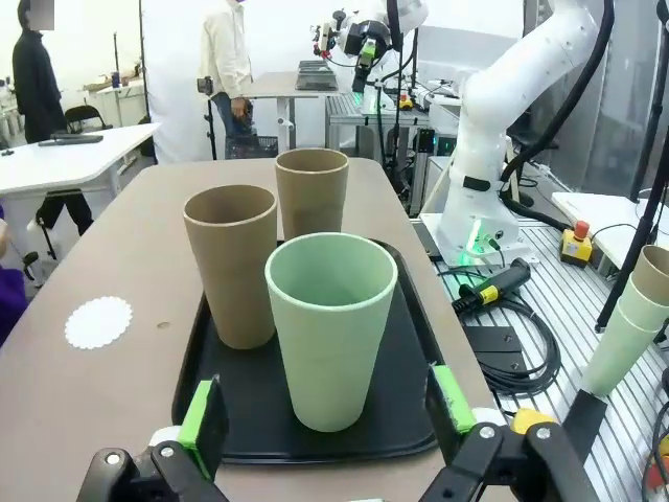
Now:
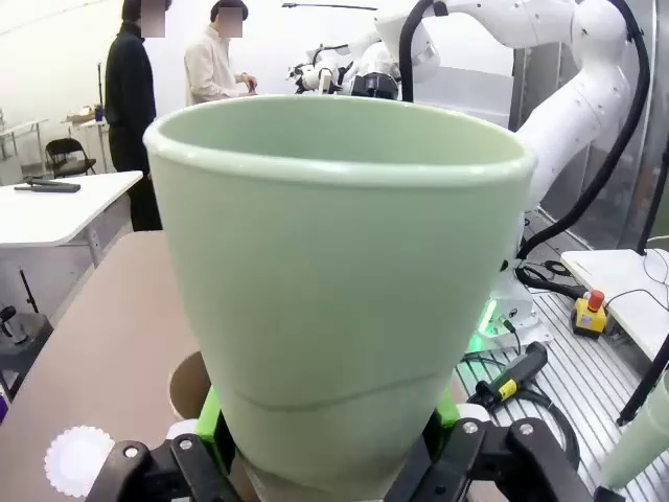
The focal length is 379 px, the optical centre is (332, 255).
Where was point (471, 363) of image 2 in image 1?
[458, 275]
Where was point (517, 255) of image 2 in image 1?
[500, 178]
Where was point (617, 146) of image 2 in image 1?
[583, 76]
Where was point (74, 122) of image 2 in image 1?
[91, 91]
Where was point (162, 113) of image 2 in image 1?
[178, 78]
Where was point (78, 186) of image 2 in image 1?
[101, 137]
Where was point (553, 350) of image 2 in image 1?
[538, 271]
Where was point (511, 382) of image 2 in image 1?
[493, 288]
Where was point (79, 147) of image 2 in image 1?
[96, 114]
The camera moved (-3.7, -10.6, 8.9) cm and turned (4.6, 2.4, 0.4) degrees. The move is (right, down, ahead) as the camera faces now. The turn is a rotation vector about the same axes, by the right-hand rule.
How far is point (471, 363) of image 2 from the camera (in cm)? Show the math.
Match in image 1: (458, 275)
Lens distortion: too large to triangulate
Estimated depth ≈ 67.1 cm
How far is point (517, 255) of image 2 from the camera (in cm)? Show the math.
Match in image 1: (500, 178)
Lens distortion: too large to triangulate
Estimated depth ≈ 68.3 cm
